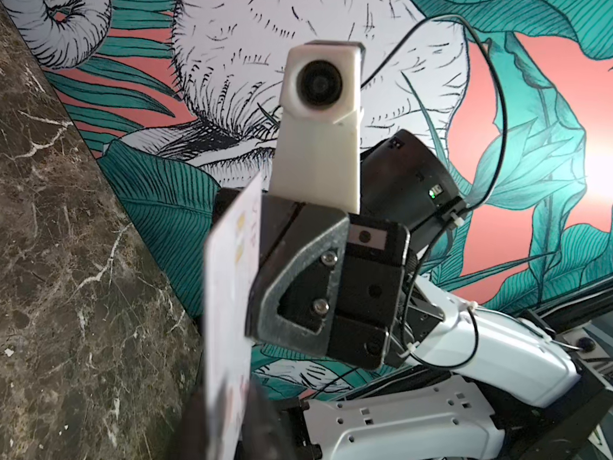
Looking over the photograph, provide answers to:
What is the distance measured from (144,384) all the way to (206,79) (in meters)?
0.447

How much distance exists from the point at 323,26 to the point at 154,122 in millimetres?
322

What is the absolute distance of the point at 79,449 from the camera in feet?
0.974

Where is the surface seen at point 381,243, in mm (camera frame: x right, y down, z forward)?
(35, 5, 200)

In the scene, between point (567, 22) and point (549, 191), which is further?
point (549, 191)

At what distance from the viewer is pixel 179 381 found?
0.503 meters

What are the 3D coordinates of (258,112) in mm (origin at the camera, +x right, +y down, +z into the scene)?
(-86, -191, 616)

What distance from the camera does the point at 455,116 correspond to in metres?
0.665

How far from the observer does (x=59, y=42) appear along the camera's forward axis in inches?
20.80

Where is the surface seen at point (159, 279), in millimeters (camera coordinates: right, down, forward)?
(-243, 77, 570)

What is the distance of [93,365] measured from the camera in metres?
0.350

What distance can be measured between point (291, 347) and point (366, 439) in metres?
0.314

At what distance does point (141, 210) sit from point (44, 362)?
15.08 inches

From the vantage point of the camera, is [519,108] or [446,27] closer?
[446,27]

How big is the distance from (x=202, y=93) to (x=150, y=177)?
172mm

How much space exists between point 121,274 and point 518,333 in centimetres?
44.6

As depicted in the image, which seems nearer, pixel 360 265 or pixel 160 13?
pixel 360 265

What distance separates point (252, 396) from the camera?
8.8cm

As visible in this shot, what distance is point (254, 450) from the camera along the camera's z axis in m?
0.073

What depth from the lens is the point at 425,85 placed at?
0.641 m

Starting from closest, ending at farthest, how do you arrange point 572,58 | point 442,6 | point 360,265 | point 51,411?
1. point 360,265
2. point 51,411
3. point 442,6
4. point 572,58

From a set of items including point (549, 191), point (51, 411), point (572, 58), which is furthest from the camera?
point (549, 191)

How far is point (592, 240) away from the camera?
30.41 inches
